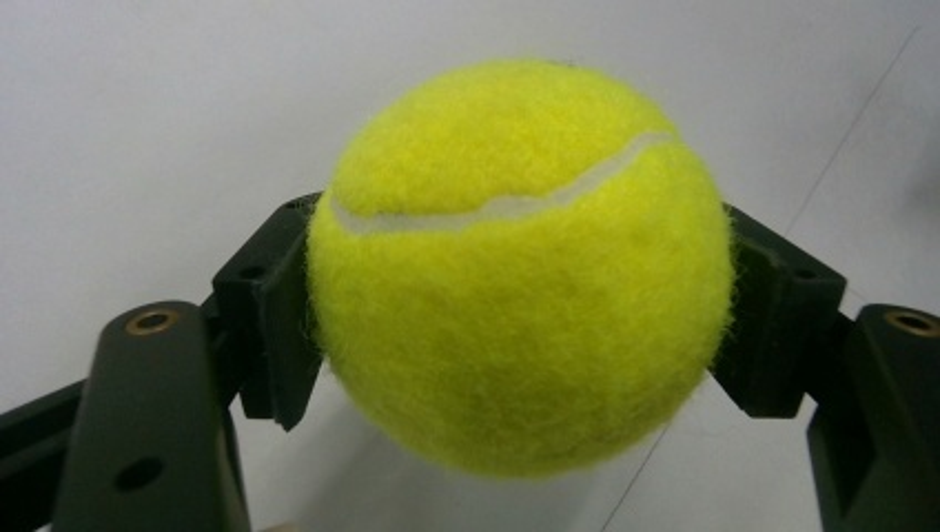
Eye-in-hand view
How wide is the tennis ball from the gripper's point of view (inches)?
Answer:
2.6
